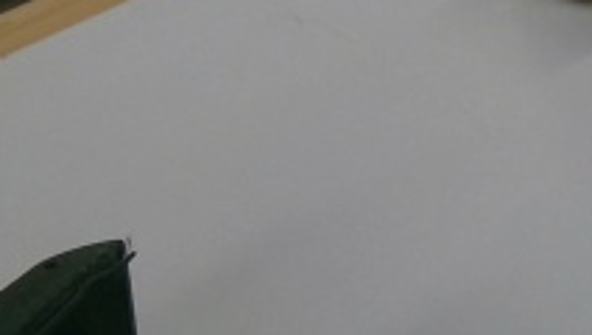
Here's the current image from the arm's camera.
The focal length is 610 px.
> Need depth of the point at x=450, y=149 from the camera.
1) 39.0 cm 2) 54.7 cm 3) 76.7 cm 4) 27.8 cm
4) 27.8 cm
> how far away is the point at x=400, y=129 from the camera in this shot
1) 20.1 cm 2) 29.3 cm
2) 29.3 cm
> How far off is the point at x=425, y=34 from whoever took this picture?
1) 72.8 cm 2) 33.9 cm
2) 33.9 cm
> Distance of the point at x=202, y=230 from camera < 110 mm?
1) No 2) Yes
1) No
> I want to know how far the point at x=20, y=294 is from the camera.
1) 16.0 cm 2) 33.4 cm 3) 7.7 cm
3) 7.7 cm
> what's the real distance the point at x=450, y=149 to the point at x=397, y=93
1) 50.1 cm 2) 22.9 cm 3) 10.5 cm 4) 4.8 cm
4) 4.8 cm
